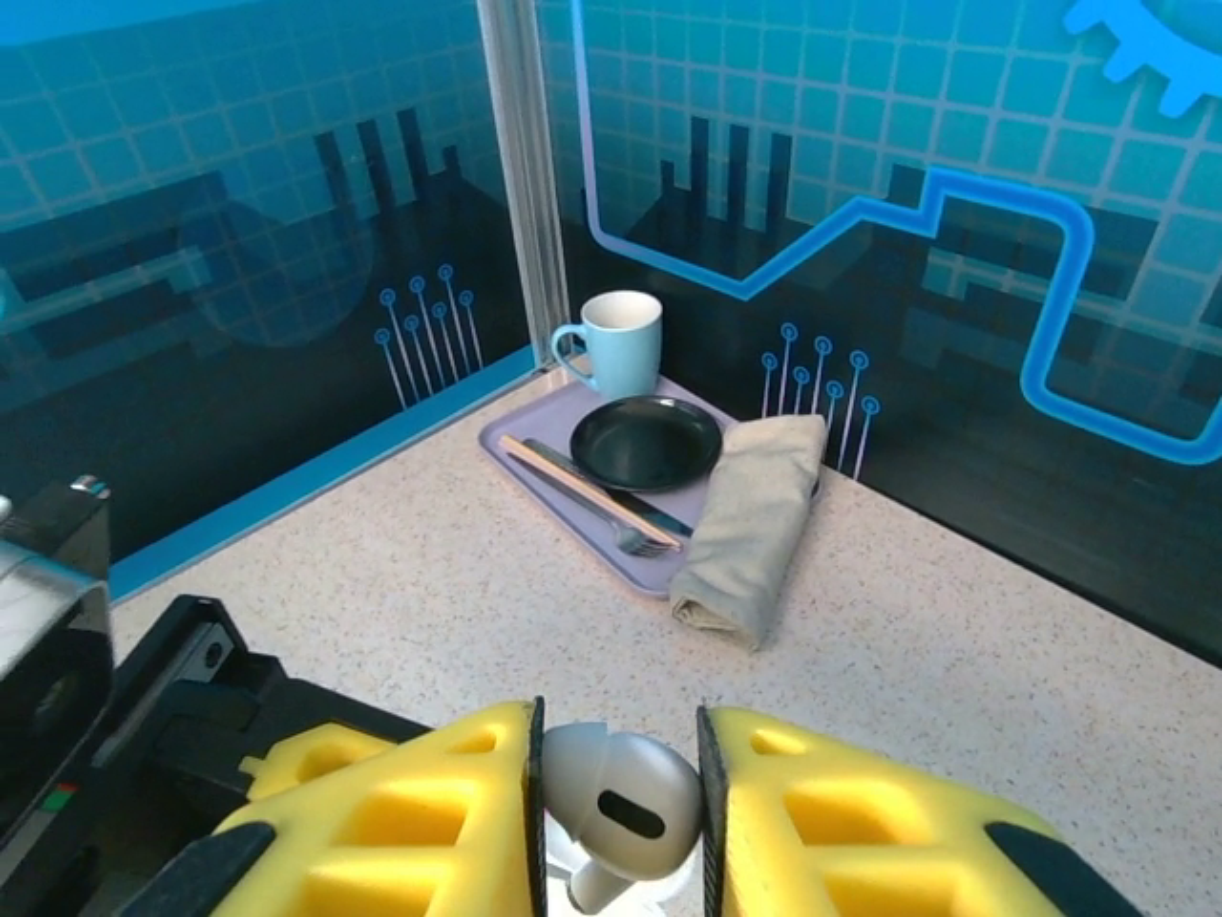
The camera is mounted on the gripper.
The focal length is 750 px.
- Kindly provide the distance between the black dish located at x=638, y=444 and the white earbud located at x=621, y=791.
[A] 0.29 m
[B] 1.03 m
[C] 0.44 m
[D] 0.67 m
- D
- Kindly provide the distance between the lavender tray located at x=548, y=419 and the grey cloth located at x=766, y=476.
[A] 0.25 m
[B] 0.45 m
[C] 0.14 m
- A
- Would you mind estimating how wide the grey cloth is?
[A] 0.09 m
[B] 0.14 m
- A
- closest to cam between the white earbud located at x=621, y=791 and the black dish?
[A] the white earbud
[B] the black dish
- A
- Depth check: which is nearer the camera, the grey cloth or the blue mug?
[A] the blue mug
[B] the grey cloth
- B
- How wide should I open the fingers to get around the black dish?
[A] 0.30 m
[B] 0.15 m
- B
